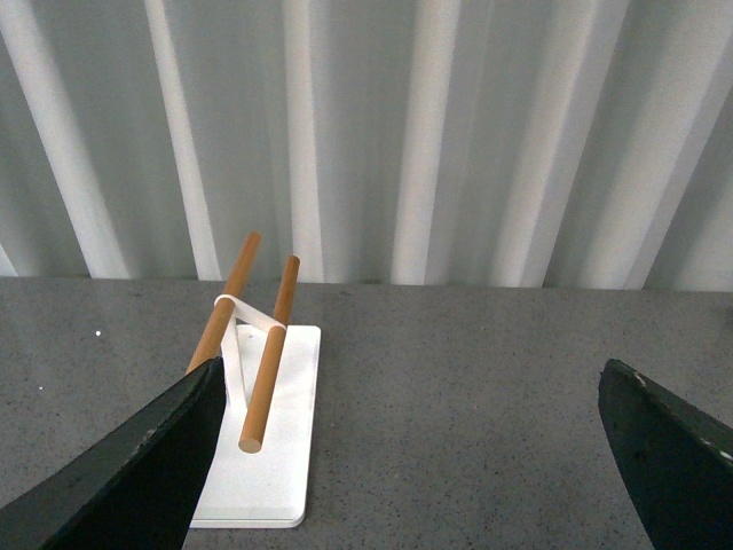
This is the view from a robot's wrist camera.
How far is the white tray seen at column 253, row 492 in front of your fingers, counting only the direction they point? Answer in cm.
Roughly 16.8 cm.

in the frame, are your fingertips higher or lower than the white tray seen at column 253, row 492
Higher.

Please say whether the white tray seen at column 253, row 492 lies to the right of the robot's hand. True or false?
False

